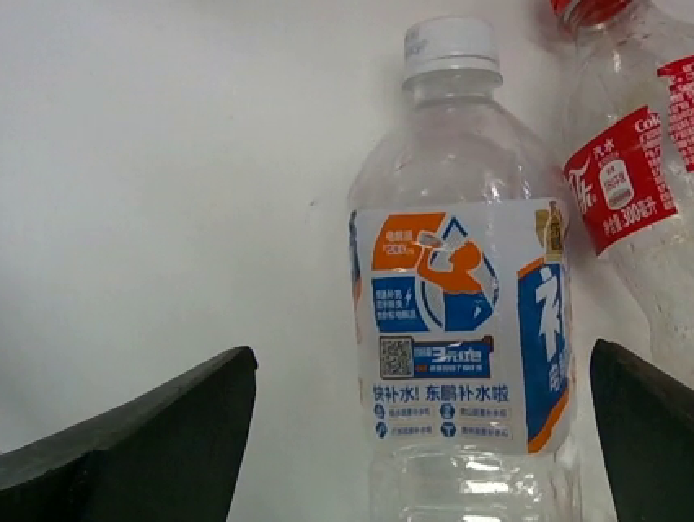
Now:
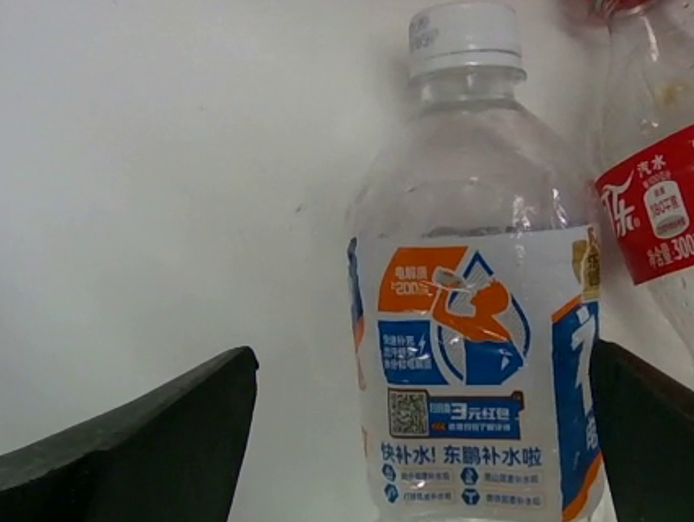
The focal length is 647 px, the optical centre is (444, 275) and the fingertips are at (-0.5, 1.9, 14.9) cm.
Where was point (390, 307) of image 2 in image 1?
[382, 266]
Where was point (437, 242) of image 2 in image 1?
[421, 209]
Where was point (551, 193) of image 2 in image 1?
[517, 169]
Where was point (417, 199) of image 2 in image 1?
[405, 175]
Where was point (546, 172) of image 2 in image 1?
[514, 153]
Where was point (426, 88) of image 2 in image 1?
[417, 90]
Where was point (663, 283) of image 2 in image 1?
[617, 249]
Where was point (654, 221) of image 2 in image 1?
[607, 195]
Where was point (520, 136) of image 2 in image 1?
[494, 125]
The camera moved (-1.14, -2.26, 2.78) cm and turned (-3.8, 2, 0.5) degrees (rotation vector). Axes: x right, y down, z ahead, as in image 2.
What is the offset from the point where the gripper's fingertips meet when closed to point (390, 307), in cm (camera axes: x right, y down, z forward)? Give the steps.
Same point in image 1: (382, 266)
Lens distortion: small
Without the rotation = (382, 266) rotated by (3.8, -2, -0.5) degrees = (359, 223)
Disparity in y = 223 - 307 = -84 px
Pixels from centre = 223 - 275 = -52 px
Depth = (focal length * move down - pixels from centre * move ahead) / disparity = (647 * (-2.26) - (-52) * 2.78) / (-84) = (-1462.22 - (-144.56)) / (-84) = -1317.66 / (-84) = 15.7 cm
Right of the camera = (x - centre x) * depth / focal length = (390 - 444) * 15.7 / 647 = -1.3 cm
Down from the camera = (y - centre y) * depth / focal length = (307 - 275) * 15.7 / 647 = 0.8 cm
From the fingertips = (right, down, depth) - fingertips = (-1.3, 0.8, 15.7) - (-0.5, 1.9, 14.9) = (-0.8, -1.1, 0.8) cm
If I closed now, would that point be between the fingertips? maybe
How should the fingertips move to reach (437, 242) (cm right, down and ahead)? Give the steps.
Same point in image 1: (421, 209)
Lens distortion: small
Without the rotation = (421, 209) rotated by (3.8, -2, -0.5) degrees = (397, 165)
Disparity in y = 165 - 242 = -77 px
Pixels from centre = 165 - 275 = -110 px
Depth = (focal length * move down - pixels from centre * move ahead) / disparity = (647 * (-2.26) - (-110) * 2.78) / (-77) = (-1462.22 - (-305.8)) / (-77) = -1156.42 / (-77) = 15.0 cm
Right of the camera = (x - centre x) * depth / focal length = (437 - 444) * 15.0 / 647 = -0.2 cm
Down from the camera = (y - centre y) * depth / focal length = (242 - 275) * 15.0 / 647 = -0.8 cm
From the fingertips = (right, down, depth) - fingertips = (-0.2, -0.8, 15.0) - (-0.5, 1.9, 14.9) = (0.3, -2.7, 0.1) cm
If I closed now, would that point be between the fingertips? no
